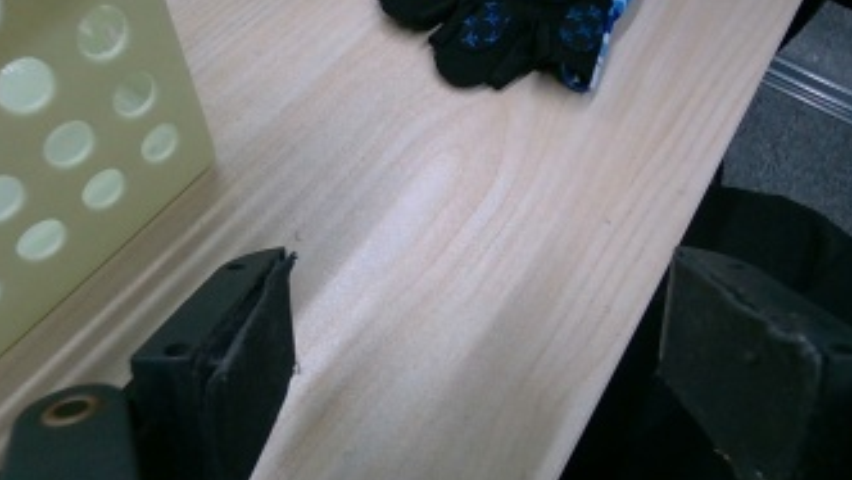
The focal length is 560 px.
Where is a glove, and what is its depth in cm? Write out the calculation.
Pixel: (527, 19)
Edge pixels: (382, 8), (618, 13)
Span in pixels = √((618 − 382)² + (13 − 8)²) = 236 px
True span ≈ 7.3 cm
Depth = focal length × true span / span in pixels = 560 × 7.3 / 236 = 17.3 cm
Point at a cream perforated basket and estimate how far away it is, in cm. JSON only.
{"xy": [50, 142], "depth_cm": 9.6}
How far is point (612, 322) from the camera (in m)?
0.134
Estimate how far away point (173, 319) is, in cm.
7.2
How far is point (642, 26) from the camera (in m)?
0.185
